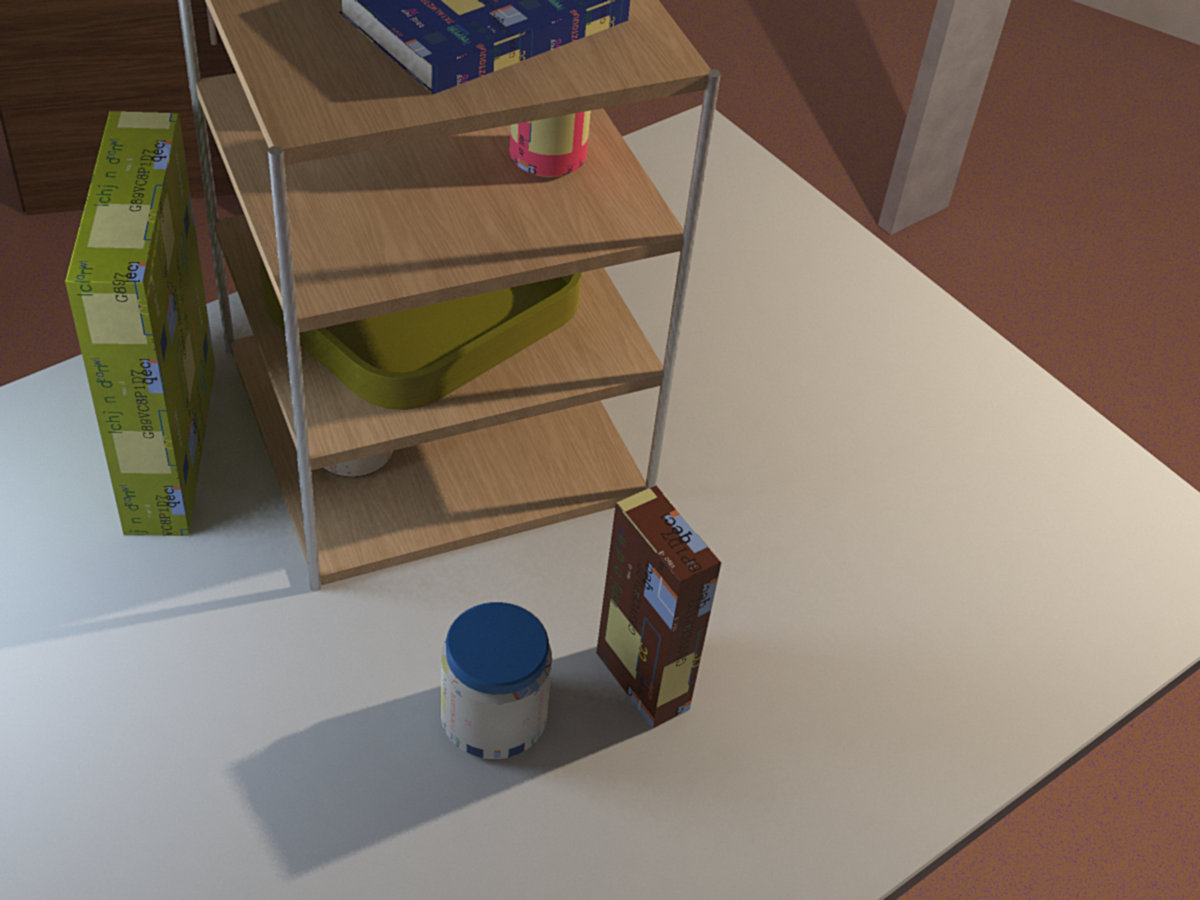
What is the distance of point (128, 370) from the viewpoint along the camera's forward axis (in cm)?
123.9

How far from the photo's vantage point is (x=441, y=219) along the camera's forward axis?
4.015 ft

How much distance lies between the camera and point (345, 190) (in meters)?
1.238

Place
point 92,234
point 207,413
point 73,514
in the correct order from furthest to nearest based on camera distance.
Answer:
point 207,413
point 73,514
point 92,234

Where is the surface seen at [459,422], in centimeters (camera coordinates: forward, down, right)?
(128.6, -2.2, -11.5)

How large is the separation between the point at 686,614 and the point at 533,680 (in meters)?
0.128

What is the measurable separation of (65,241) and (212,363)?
1621mm

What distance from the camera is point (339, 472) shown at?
1428mm

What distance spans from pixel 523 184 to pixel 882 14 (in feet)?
8.891

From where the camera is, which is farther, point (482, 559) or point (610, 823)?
point (482, 559)

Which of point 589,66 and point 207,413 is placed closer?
point 589,66

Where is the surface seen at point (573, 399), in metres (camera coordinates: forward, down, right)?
(1.320, -0.042, -0.022)

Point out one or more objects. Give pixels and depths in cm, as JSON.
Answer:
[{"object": "box", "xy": [656, 605], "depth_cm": 120.0}]

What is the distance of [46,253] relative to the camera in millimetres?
2948

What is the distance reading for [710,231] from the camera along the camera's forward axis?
1.735 m

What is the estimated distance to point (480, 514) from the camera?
4.654 ft

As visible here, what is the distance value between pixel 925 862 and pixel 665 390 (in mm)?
440

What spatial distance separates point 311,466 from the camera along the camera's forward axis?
4.113 feet
